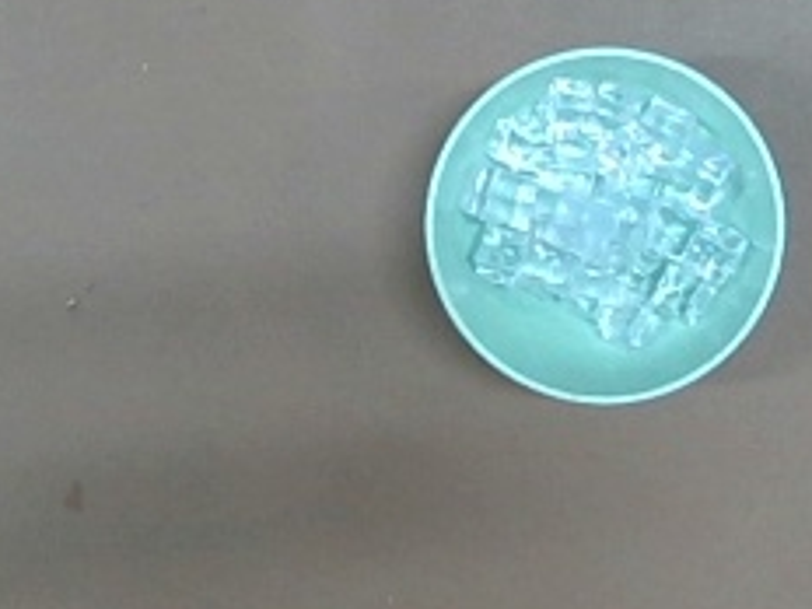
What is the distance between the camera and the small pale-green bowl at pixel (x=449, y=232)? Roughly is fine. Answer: The depth is 53 cm.
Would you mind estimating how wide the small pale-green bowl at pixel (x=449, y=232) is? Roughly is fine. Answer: roughly 14 cm
